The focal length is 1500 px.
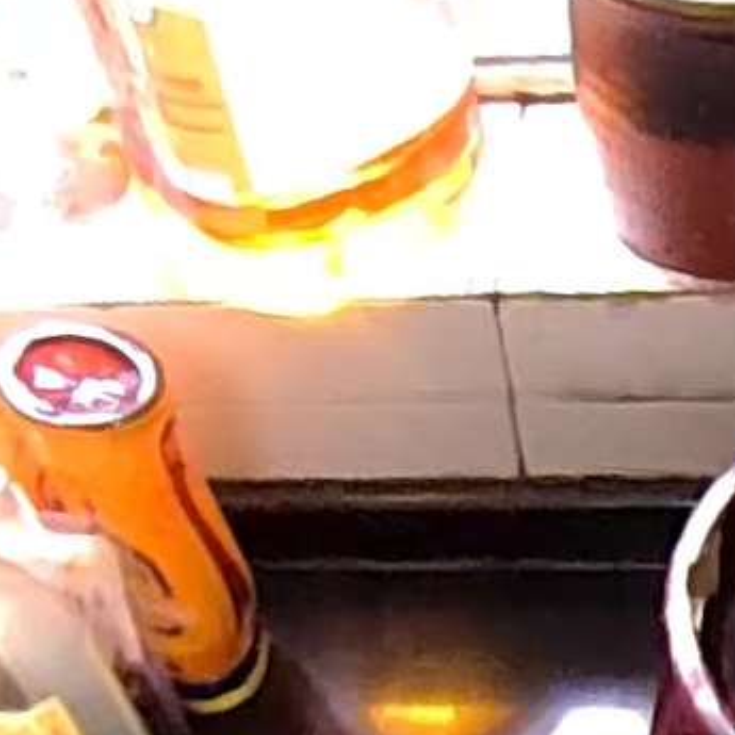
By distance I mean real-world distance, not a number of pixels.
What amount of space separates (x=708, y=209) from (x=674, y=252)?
25 millimetres

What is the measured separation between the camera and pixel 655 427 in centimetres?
72.7

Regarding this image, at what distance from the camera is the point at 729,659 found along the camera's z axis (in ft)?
1.684

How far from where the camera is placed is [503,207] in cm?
70.8

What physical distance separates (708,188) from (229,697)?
33.9cm

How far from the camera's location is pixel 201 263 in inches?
27.96

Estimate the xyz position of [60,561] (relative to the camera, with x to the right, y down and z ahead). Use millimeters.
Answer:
(-133, 85, 673)

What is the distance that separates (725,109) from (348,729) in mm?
366

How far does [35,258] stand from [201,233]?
139 mm

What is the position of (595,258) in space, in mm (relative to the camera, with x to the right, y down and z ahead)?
(105, -50, 689)

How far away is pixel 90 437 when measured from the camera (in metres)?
0.633

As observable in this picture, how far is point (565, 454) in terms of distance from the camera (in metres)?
0.756

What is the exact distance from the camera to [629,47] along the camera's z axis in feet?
2.066

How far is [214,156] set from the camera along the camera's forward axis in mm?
626

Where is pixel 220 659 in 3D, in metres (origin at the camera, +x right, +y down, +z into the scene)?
(-0.070, 0.140, 0.724)

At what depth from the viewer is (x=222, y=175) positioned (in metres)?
0.629
